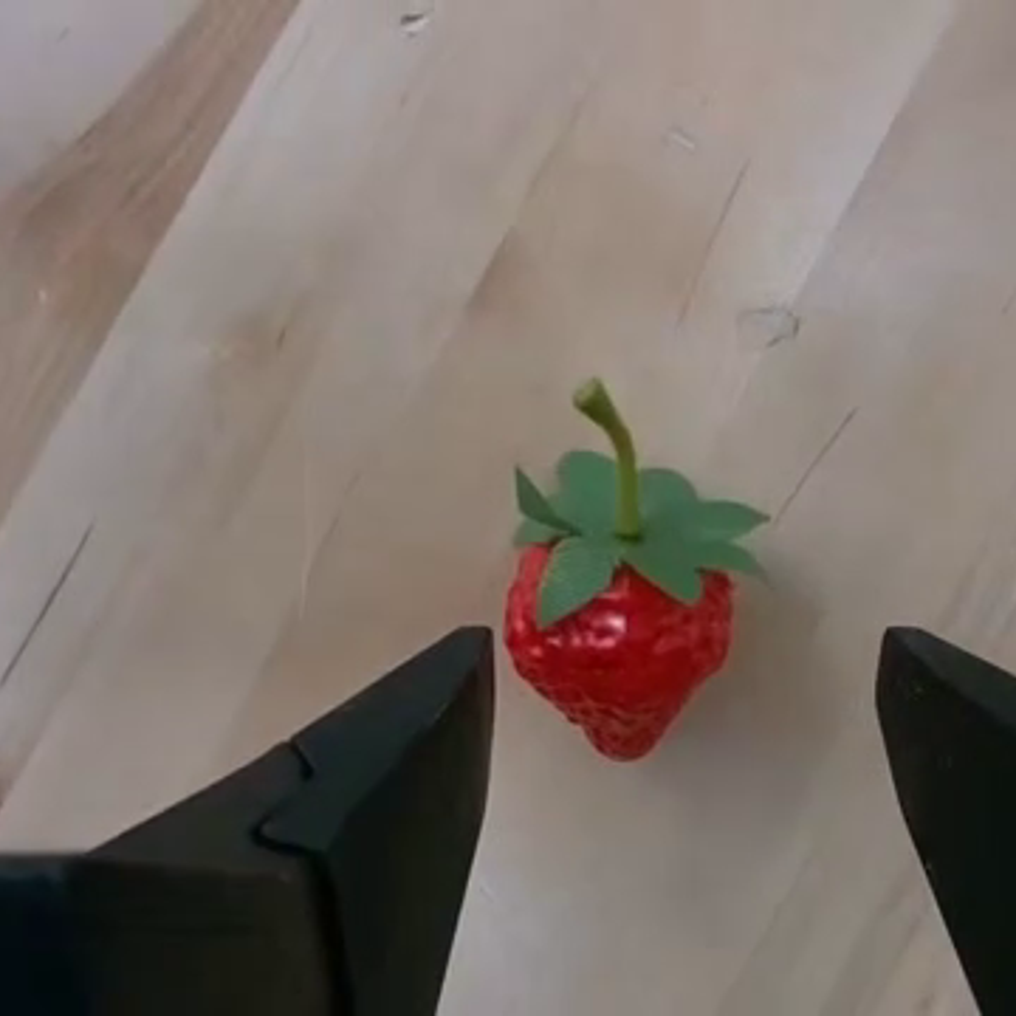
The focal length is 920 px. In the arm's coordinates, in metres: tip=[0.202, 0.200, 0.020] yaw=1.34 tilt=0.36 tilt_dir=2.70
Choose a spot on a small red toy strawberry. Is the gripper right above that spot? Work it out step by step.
Small red toy strawberry: at (619, 619)
Where the gripper would land: (693, 662)
Offset right in the picture ≈ -0.010 m
Offset up in the picture ≈ 0.006 m
Picture right, in the arm's axes = (cos(yaw), sin(yaw)) = (cos(1.34), sin(1.34)) = (0.229, 0.973)
Picture up, in the arm's axes = (-sin(yaw), cos(yaw)) = (-0.973, 0.229)
Move = offset right × picture right + offset up × picture up = -0.010 × (0.229, 0.973) + 0.006 × (-0.973, 0.229) = (-0.008, -0.008) m
Target = tip + move = (0.202, 0.200) + (-0.008, -0.008) = (0.194, 0.192) m
Length of the move = √((-0.008)² + (-0.008)²) = 0.011 m
Lined up (within 0.02 m)? 0.011 < 0.02, so yes
